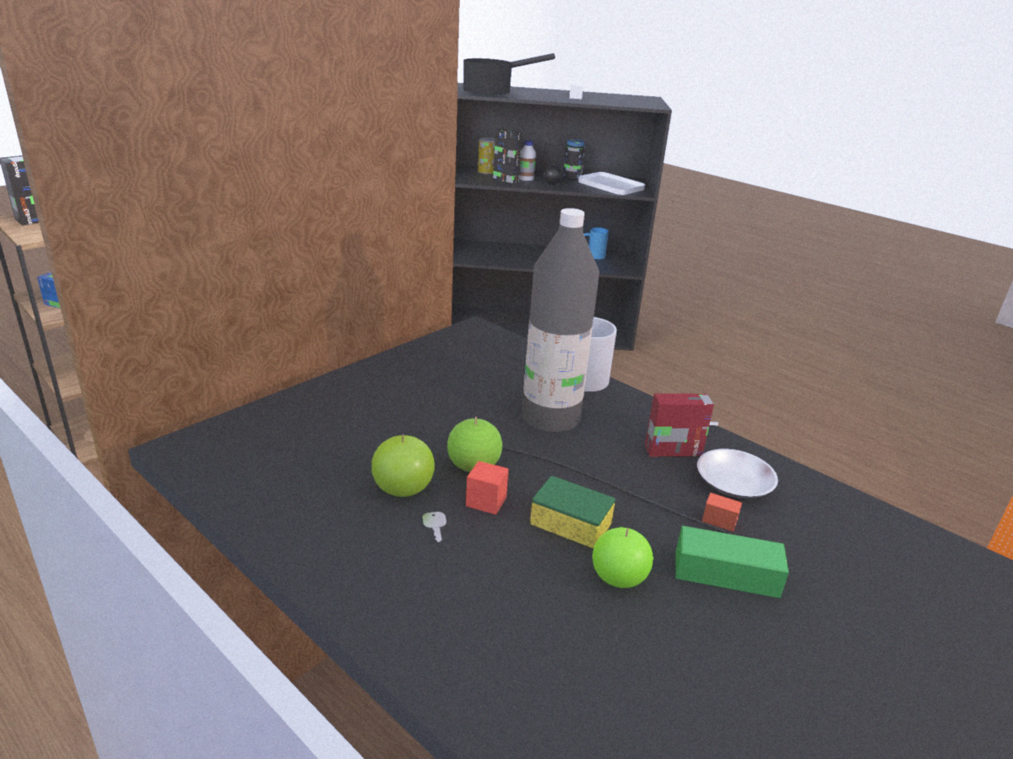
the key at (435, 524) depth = 35.3 inches
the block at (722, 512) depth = 36.2 inches
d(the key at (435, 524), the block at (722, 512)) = 13.7 inches
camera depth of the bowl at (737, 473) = 40.3 inches
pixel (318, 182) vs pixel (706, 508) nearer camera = pixel (706, 508)
